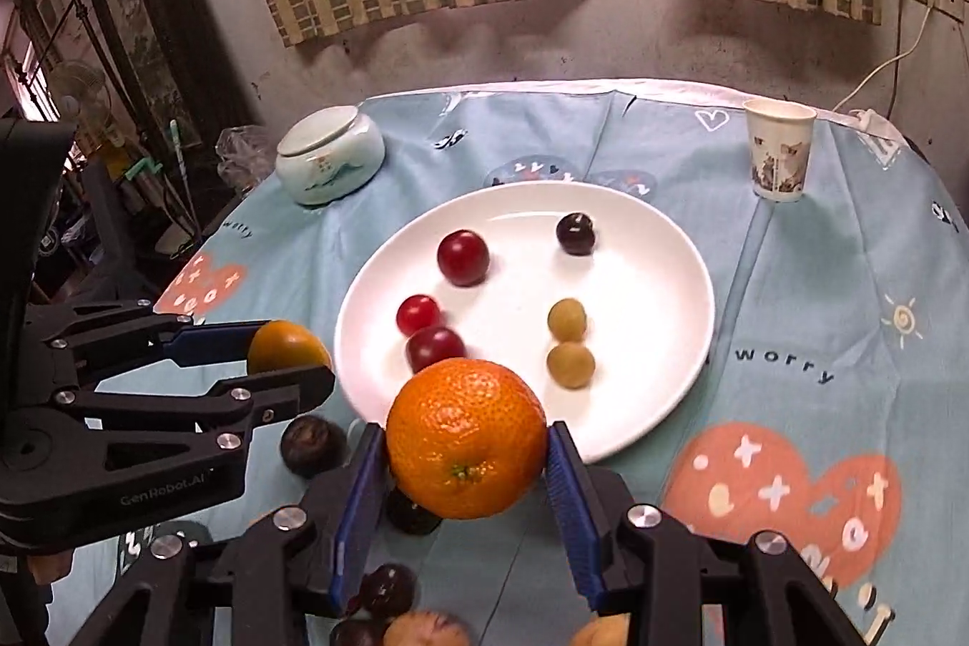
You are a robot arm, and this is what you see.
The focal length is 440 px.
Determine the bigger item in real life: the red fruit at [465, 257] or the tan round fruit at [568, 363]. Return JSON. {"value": "red fruit"}
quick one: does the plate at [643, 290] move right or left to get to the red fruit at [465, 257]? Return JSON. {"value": "left"}
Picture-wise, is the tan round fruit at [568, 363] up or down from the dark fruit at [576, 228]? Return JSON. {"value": "down"}
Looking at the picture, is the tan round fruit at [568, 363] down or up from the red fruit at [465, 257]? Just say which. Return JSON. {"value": "down"}
